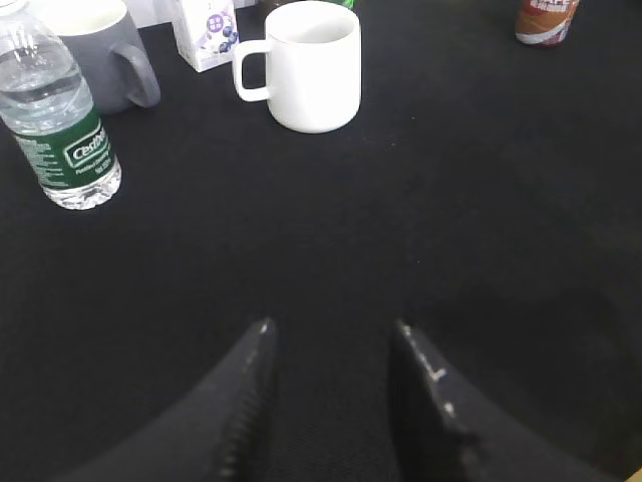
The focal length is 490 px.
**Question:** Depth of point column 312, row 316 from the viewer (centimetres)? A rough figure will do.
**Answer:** 32 cm

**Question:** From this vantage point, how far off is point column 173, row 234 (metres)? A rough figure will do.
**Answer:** 0.37 m

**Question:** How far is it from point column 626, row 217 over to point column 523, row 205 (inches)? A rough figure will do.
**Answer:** 3 in

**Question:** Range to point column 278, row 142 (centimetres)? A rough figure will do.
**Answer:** 45 cm

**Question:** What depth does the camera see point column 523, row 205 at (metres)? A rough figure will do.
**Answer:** 0.39 m

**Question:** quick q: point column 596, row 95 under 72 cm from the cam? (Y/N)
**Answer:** Y

